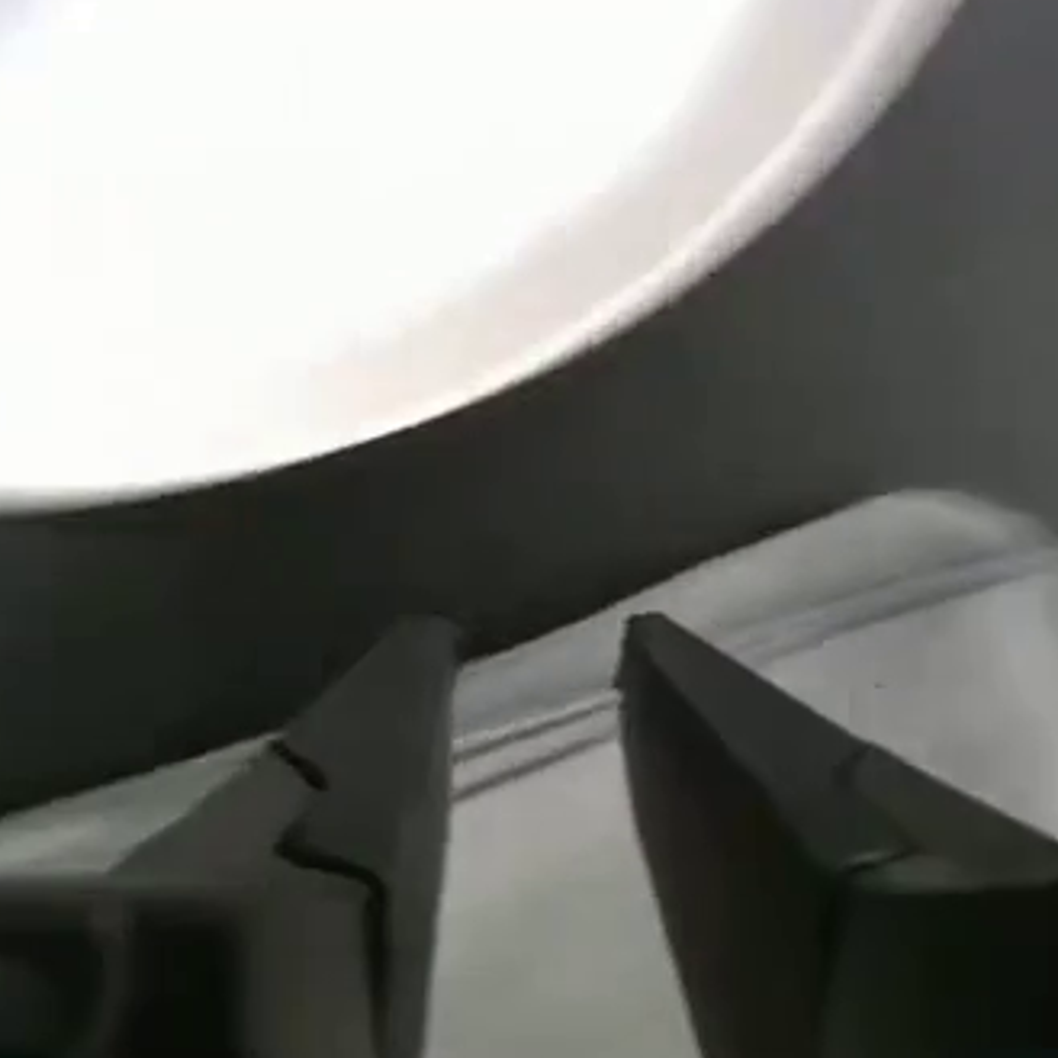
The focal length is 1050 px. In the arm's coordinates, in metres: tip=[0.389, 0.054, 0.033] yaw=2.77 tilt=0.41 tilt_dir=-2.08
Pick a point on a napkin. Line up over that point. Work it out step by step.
Napkin: pixel (947, 718)
Spot straight below the gripper: (525, 644)
Offset right in the picture ≈ 0.059 m
Offset up in the picture ≈ -0.010 m
Picture right, in the arm's axes = (cos(yaw), sin(yaw)) = (cos(2.77), sin(2.77)) = (-0.932, 0.363)
Picture up, in the arm's axes = (-sin(yaw), cos(yaw)) = (-0.363, -0.932)
Move = offset right × picture right + offset up × picture up = 0.059 × (-0.932, 0.363) + (-0.010) × (-0.363, -0.932) = (-0.051, 0.031) m
Target = tip + move = (0.389, 0.054) + (-0.051, 0.031) = (0.338, 0.085) m
Distance to move = √((-0.051)² + 0.031²) = 0.060 m
Lined up to begin with (within 0.02 m)? 0.060 ≥ 0.02, so no
